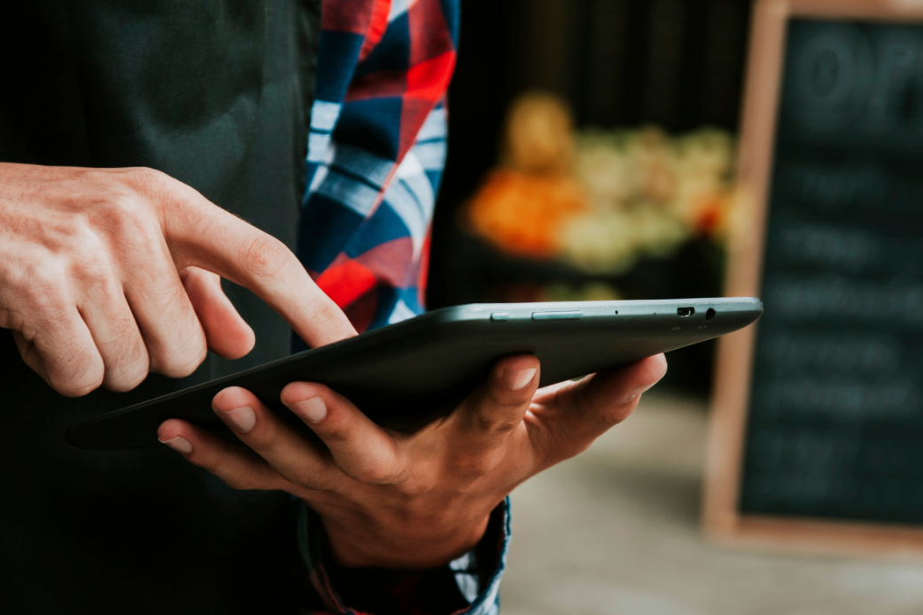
The distance between the lens and the tablet at x=443, y=359 is 423 mm.
The distance between the lens and pixel x=63, y=290 is 434 mm.
The distance between the lens and pixel x=297, y=8 is 610 mm.
The distance between the lens and pixel x=86, y=297 is 439 mm.
The distance between the lens and pixel x=175, y=235 is 452 mm.
In the real scene, pixel x=175, y=235 and the tablet at x=443, y=359 are separated by 110 mm, point to point.
